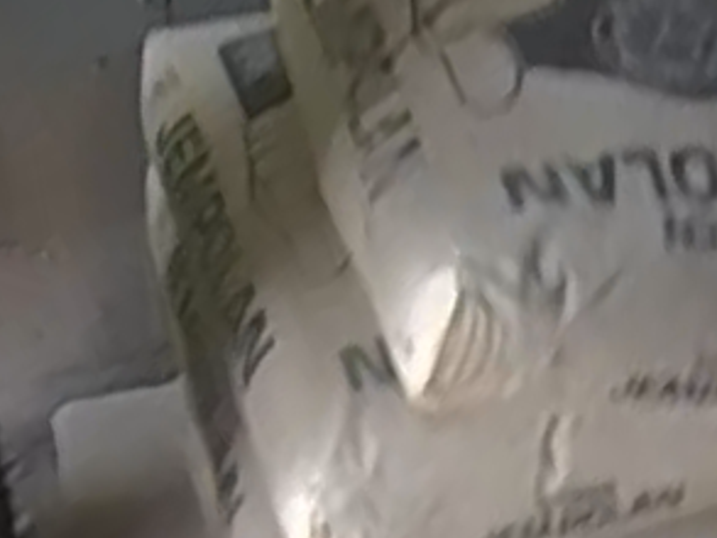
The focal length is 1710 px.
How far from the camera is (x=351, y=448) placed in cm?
110.4

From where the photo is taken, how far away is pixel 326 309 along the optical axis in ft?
3.915

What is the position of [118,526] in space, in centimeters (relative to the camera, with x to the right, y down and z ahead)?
(-24.3, 26.3, 172.9)

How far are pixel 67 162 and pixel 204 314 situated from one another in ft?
1.065

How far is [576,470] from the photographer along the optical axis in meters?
1.129

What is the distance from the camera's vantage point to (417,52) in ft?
3.927

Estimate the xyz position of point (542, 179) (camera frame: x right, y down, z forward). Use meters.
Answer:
(0.109, -0.054, 1.044)

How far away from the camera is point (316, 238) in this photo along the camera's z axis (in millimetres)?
1231

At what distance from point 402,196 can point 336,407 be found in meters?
0.146

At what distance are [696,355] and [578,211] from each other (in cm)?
11.3

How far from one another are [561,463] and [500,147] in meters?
0.214

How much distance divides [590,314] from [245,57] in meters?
0.483

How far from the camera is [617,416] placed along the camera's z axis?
3.676 feet

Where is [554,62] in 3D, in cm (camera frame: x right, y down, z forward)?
(12.7, -13.5, 113.3)

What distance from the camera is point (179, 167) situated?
4.588 ft

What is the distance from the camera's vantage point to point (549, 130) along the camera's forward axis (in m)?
1.071

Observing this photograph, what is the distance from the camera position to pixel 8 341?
5.774 feet

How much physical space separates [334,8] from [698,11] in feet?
0.842
